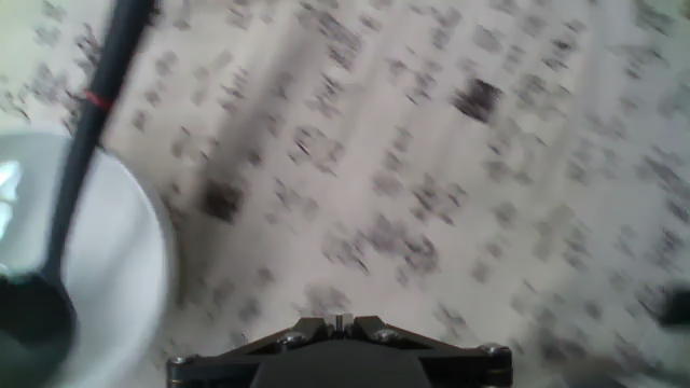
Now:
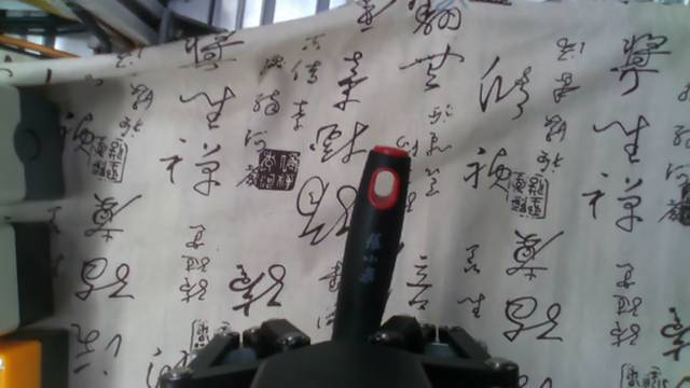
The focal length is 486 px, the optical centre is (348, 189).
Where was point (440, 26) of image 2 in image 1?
out of view
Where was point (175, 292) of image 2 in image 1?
[32, 33]
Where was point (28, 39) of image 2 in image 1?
out of view
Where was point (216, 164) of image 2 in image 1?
out of view
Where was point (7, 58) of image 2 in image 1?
out of view
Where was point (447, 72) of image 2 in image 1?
out of view
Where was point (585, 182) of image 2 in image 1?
[397, 54]
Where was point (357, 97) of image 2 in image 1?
out of view
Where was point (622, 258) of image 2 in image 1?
[405, 125]
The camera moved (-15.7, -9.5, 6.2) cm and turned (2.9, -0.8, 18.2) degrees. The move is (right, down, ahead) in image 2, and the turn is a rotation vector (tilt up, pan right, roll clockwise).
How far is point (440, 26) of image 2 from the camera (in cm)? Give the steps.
Match in image 1: out of view, so can't triangulate
Depth ≈ 35.0 cm
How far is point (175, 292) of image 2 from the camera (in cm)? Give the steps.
Match in image 1: (32, 33)
Lens distortion: small
Corrected for the turn = (32, 33) rotated by (-2.9, 0.8, -18.2) degrees = (16, 163)
Disparity in x = 16 − 175 = -159 px
Pixels from centre = 16 − 348 = -332 px
Depth = (focal length × move right − pixels from centre × move ahead) / disparity = (486 × (-15.7) − (-332) × 6.2) / (-159) = (-7630.2 − (-2058.4)) / (-159) = -5571.8 / (-159) = 35.0 cm
